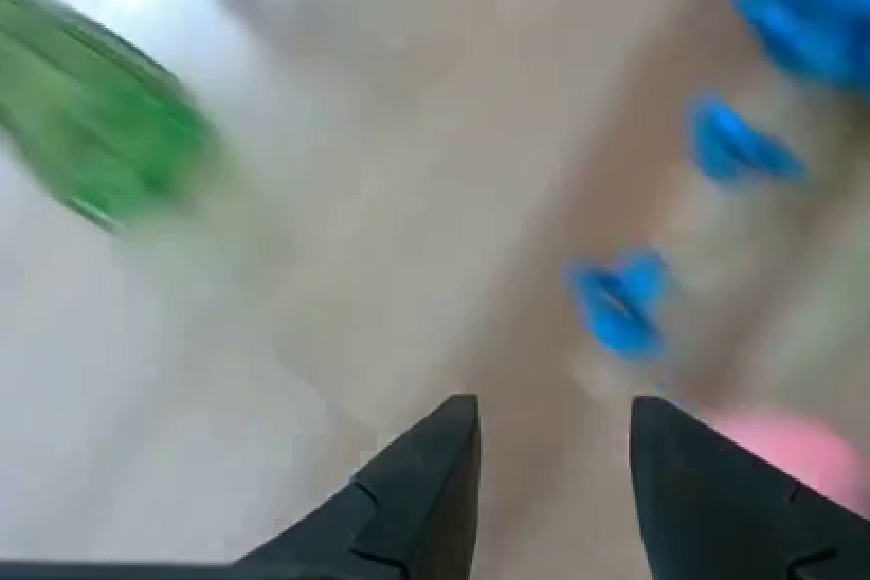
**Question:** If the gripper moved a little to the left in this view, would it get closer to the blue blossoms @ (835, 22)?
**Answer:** No.

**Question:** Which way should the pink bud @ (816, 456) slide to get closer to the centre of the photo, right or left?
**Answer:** Left.

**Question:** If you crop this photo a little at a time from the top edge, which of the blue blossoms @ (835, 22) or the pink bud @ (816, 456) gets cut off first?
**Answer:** The blue blossoms.

